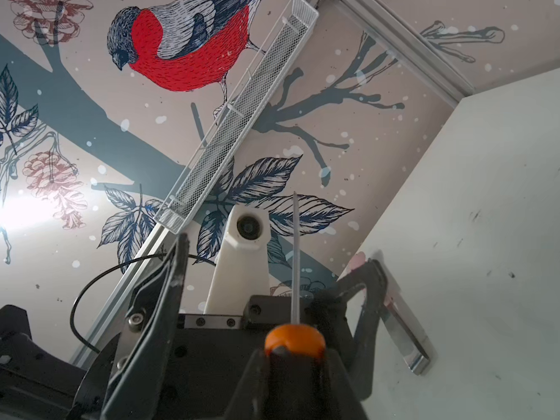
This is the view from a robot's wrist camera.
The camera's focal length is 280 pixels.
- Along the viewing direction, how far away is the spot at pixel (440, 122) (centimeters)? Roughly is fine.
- The camera is 61 centimeters from the spot at pixel (440, 122).
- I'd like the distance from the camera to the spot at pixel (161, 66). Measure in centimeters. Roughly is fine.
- I'd estimate 60 centimeters.
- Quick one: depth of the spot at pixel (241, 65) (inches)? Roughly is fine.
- Roughly 23 inches from the viewpoint.
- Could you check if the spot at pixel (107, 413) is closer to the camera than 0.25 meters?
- yes
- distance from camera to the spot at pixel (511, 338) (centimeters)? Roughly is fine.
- I'd estimate 23 centimeters.
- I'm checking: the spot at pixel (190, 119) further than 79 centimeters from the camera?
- no
